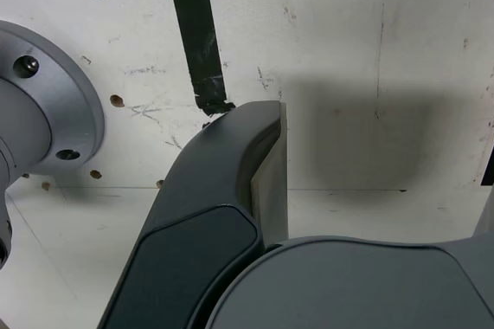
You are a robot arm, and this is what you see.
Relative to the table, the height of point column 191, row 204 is 13.4 centimeters.
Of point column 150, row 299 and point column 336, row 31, point column 150, row 299 is higher.
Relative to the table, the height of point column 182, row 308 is 15.8 centimeters.
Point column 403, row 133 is 0.0 centimeters above the table.
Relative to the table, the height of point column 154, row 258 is 14.8 centimeters.
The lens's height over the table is 18.8 centimeters.
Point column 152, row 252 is 14.7 centimeters above the table.
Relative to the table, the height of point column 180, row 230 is 14.1 centimeters.
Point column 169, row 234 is 14.2 centimeters above the table.
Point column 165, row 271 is 15.1 centimeters above the table.
